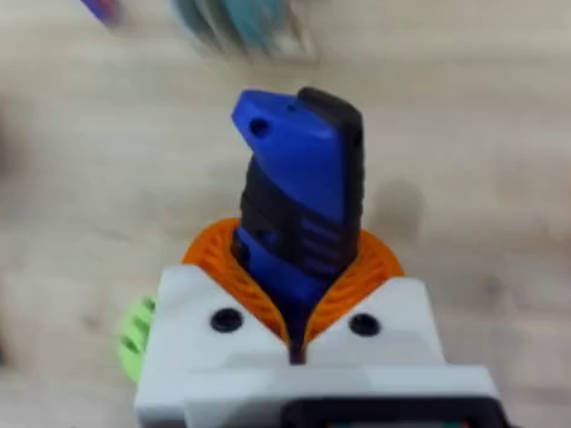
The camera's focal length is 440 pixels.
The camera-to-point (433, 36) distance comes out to forty-three centimetres.
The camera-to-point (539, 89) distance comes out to forty-one centimetres.
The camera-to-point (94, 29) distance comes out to forty-nine centimetres.
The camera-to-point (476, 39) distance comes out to forty-three centimetres.
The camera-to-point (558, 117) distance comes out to forty centimetres.
